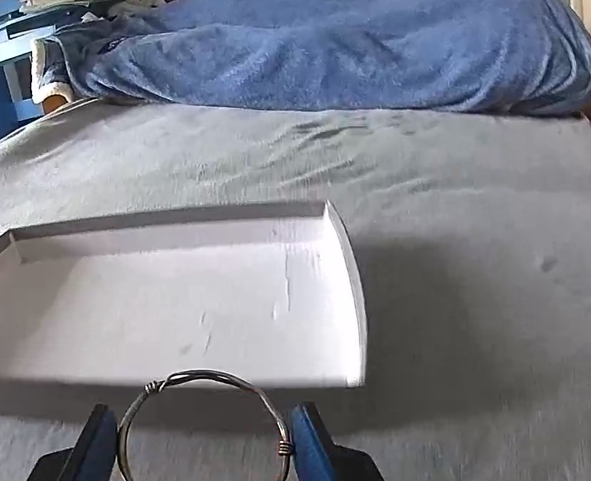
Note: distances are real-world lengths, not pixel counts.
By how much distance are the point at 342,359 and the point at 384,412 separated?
0.139 feet

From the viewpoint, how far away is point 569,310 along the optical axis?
28.4 cm

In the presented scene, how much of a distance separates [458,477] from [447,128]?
0.652m

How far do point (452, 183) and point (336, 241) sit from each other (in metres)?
0.261

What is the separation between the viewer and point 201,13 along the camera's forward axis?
1153mm

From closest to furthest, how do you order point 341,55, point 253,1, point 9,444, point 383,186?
point 9,444, point 383,186, point 341,55, point 253,1

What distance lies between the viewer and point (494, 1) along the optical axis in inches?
32.94

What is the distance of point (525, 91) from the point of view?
81.3 centimetres

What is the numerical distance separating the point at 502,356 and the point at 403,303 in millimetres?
79

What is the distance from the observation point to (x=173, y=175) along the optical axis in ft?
1.774

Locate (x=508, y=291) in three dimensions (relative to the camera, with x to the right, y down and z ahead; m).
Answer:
(0.164, 0.032, 0.306)

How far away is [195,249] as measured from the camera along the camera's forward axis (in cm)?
35.8

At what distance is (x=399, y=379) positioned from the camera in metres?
0.234

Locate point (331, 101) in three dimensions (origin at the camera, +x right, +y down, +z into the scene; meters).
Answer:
(0.087, -0.302, 0.929)

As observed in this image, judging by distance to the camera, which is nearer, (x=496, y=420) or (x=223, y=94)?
(x=496, y=420)

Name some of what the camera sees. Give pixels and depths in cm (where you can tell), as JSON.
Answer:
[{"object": "blue blanket", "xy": [348, 46], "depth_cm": 92.2}, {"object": "thin silver wire bangle", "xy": [206, 448]}]

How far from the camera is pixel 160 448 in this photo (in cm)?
19.0

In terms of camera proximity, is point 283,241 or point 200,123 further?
point 200,123
